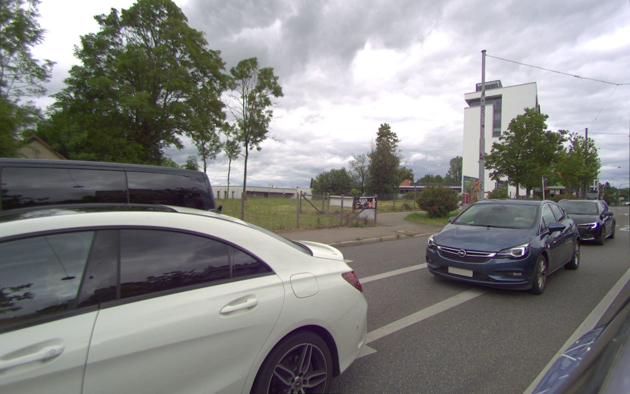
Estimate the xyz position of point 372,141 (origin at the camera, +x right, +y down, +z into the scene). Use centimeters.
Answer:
(1162, -945, 6166)

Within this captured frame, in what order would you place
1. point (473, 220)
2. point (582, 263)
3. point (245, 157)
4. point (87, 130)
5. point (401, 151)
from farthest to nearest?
1. point (401, 151)
2. point (245, 157)
3. point (87, 130)
4. point (582, 263)
5. point (473, 220)

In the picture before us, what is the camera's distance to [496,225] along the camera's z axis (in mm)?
5528

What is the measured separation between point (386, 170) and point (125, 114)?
45734 millimetres

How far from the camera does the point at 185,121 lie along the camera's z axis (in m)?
28.5

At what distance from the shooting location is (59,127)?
19861 millimetres

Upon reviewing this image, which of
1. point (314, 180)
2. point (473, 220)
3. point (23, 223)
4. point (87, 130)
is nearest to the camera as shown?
point (23, 223)

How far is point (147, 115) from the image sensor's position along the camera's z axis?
22.6m

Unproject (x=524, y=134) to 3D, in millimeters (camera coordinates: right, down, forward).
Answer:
(17100, -4521, 26106)

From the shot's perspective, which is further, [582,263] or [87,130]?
[87,130]

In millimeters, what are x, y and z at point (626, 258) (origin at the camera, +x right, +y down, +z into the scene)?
(7508, 1499, 7746)

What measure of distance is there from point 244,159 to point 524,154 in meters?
24.8

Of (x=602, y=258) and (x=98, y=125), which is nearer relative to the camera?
(x=602, y=258)

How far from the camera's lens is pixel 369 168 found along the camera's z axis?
66666mm

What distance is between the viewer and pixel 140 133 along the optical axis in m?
24.4

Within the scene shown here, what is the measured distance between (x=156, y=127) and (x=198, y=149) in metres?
14.1

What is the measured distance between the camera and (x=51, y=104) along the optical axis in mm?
18577

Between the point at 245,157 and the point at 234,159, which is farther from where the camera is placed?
the point at 234,159

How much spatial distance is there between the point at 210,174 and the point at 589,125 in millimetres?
59554

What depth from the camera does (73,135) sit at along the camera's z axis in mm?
19635

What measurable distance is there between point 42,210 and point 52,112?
25011mm

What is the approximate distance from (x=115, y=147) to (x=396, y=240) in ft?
63.8

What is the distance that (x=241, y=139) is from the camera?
33.1m
